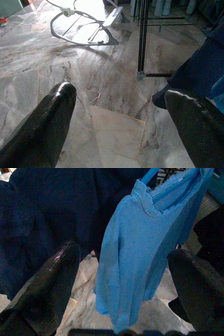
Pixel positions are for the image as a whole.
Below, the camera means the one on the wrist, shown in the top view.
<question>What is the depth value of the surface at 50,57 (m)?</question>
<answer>1.055 meters from the camera.</answer>
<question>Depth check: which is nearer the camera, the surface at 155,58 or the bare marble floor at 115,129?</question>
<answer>The nearer one is the bare marble floor at 115,129.</answer>
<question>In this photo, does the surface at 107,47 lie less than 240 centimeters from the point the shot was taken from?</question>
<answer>Yep</answer>
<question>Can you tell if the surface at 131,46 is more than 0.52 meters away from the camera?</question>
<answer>Yep</answer>
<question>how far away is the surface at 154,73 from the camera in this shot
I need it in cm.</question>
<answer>Roughly 85.3 centimeters.</answer>
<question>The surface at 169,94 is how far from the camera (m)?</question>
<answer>About 0.096 meters from the camera.</answer>
